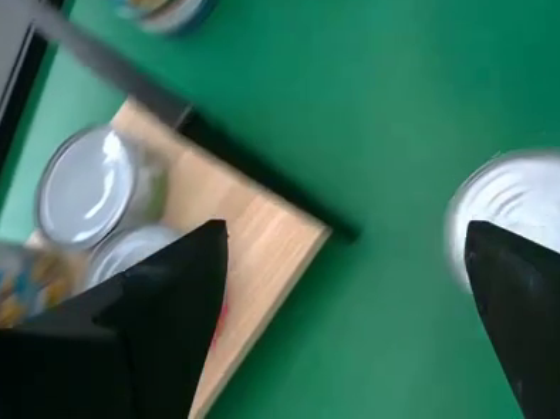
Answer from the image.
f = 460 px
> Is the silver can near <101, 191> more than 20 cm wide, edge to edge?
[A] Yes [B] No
[B] No
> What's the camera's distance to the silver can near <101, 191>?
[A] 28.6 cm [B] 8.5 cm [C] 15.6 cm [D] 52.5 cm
[A] 28.6 cm
